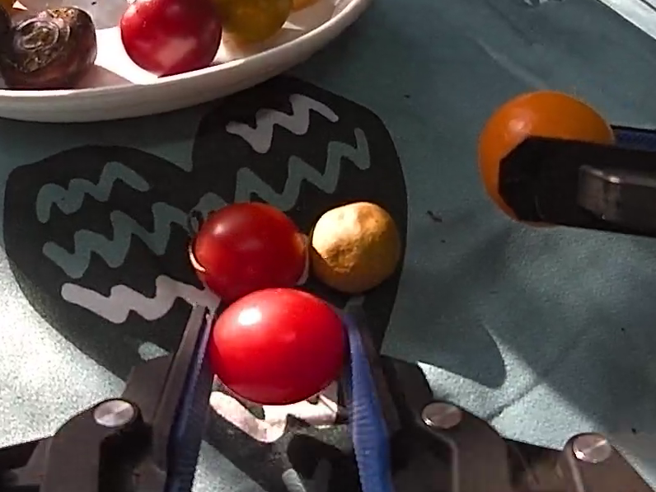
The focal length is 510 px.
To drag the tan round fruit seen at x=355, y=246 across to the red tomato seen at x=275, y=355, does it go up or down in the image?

down

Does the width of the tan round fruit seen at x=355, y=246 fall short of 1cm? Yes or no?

no

